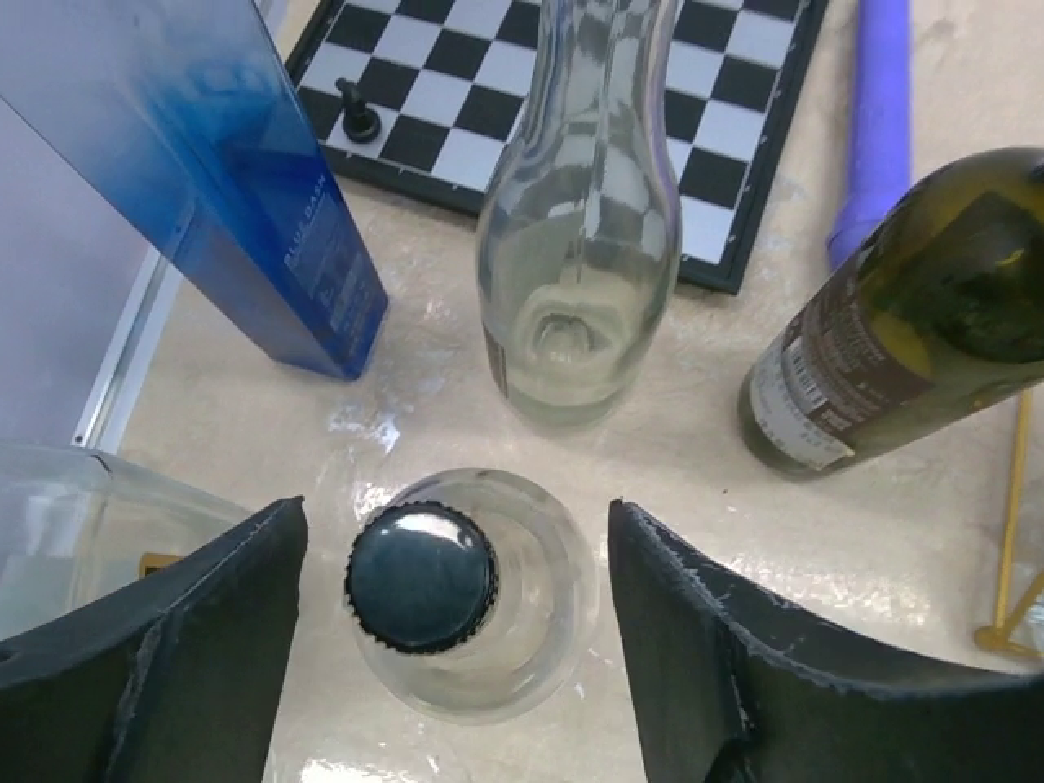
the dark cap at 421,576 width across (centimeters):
3
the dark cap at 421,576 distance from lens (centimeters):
13
